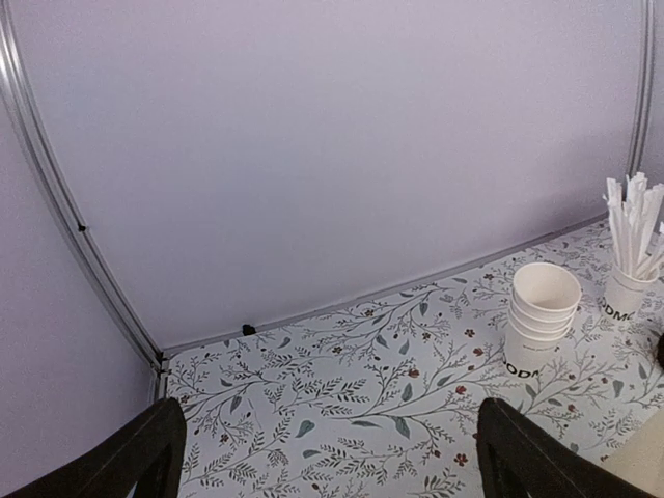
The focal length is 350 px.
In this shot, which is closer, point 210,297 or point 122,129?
point 122,129

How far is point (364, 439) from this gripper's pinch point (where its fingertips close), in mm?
377

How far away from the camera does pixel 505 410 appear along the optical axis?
8.0 cm

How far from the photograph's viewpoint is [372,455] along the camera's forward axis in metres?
0.388

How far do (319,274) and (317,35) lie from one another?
0.383 metres

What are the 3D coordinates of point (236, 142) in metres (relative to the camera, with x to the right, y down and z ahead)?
(-0.128, -0.140, 0.462)

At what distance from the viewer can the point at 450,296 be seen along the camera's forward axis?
23.44 inches

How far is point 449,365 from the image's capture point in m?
0.479

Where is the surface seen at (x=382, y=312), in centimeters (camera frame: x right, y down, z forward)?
(9.1, 11.7, 59.4)

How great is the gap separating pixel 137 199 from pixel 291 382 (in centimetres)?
35.6

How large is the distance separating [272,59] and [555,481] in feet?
1.580

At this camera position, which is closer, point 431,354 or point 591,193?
point 431,354

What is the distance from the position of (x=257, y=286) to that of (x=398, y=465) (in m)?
0.363

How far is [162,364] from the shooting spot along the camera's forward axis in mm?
585

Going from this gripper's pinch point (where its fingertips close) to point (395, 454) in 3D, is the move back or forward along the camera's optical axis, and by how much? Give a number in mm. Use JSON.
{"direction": "forward", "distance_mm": 289}

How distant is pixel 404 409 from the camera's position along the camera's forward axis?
43.6 cm

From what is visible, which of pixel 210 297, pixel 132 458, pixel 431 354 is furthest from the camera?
pixel 210 297

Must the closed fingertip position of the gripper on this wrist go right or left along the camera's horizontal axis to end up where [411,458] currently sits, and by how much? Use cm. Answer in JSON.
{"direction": "right", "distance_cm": 10.2}

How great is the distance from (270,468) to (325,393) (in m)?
0.136

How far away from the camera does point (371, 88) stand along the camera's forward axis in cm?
46.6

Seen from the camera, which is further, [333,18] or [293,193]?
[293,193]

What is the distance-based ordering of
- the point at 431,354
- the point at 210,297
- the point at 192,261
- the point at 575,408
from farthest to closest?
the point at 210,297
the point at 192,261
the point at 431,354
the point at 575,408

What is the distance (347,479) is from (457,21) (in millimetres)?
647

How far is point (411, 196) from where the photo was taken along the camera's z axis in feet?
1.882

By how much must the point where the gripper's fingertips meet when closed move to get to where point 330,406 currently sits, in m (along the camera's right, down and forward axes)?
(0.002, 0.175, 0.367)

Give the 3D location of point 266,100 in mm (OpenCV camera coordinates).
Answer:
(-84, -193, 443)

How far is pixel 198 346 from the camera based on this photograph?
0.607 meters
